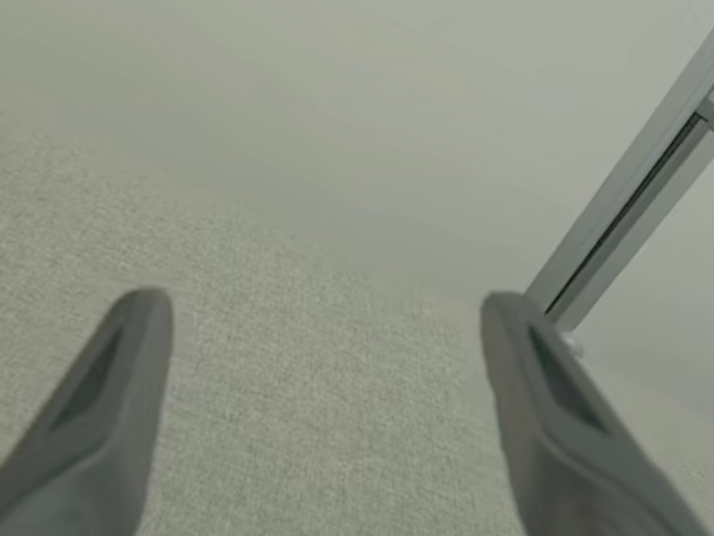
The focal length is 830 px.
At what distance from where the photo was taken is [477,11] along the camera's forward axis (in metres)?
0.672

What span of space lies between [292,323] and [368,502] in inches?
3.87

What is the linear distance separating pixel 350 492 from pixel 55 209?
176 mm

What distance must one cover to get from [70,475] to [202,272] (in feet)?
0.954

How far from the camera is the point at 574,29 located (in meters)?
0.673

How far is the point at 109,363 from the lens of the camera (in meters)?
0.091

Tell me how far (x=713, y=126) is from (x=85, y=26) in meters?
0.542

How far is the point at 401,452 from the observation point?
1.053 feet

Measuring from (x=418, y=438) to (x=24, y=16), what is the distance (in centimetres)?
56.1

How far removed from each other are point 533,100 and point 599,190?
105 millimetres

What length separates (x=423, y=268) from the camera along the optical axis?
2.574 feet

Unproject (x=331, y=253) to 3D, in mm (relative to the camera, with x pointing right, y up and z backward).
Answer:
(-13, 8, -430)

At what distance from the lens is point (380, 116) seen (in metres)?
0.719

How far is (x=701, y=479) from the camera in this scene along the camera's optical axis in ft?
1.354

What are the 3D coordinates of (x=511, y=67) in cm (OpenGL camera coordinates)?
(12.9, 16.9, -69.1)

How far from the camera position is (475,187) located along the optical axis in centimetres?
74.4

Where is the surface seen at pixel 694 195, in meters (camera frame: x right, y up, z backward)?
(0.301, 0.065, -0.736)

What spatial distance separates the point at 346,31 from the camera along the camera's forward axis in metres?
0.688
